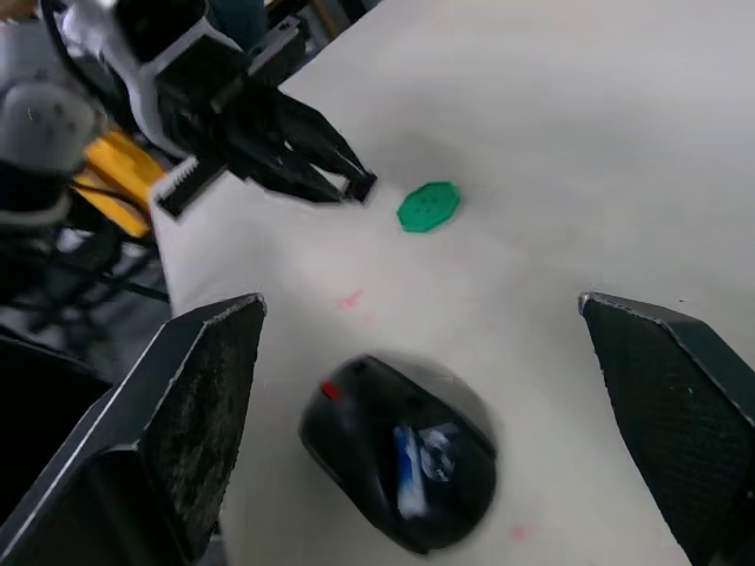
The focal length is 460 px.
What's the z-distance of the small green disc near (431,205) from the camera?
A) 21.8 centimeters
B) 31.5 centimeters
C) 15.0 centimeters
B)
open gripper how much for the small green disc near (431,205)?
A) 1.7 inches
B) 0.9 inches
A)
